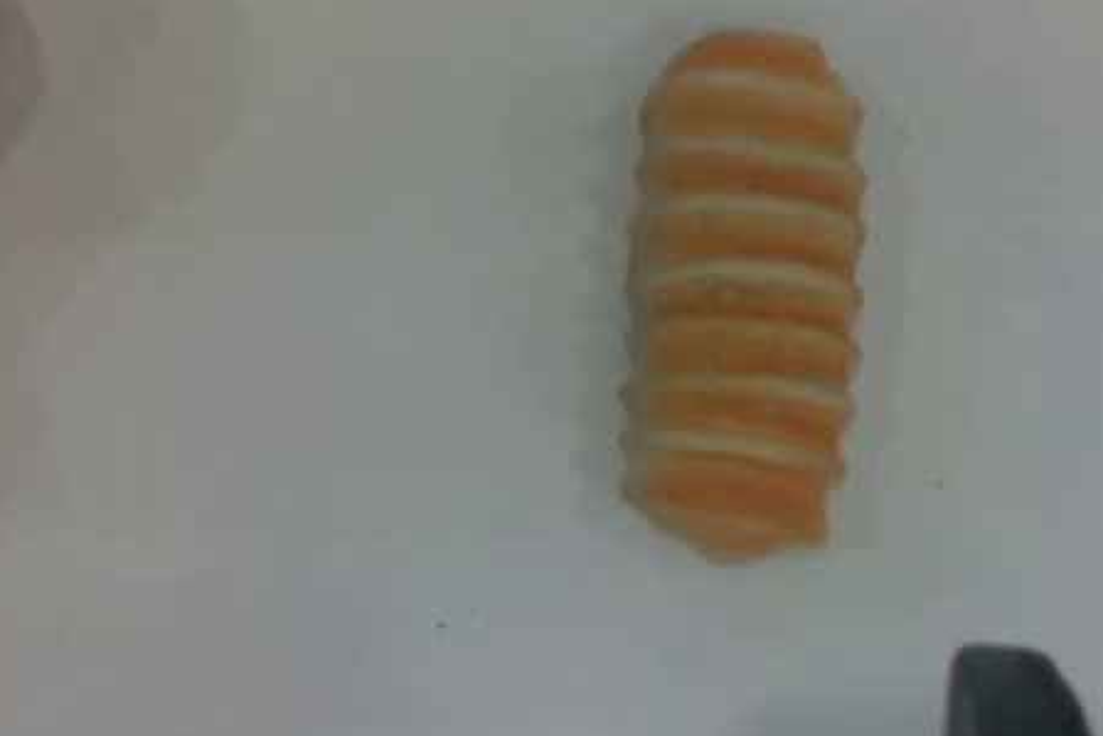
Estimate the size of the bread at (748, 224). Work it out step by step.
True span: about 14.7 cm
Opposite edges: (735, 558), (756, 34)
Apparent span = sqrt((756 - 735)^2 + (558 - 34)^2) = 524 px
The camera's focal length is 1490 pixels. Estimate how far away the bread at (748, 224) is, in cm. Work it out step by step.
Depth = focal length * true span / apparent span = 1490 * 14.7 / 524 = 41.8 cm
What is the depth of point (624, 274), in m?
0.437
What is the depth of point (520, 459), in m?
0.422
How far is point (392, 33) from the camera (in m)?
0.458
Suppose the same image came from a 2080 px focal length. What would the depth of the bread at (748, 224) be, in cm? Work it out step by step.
Depth = focal length * true span / apparent span = 2080 * 14.7 / 524 = 58.4 cm
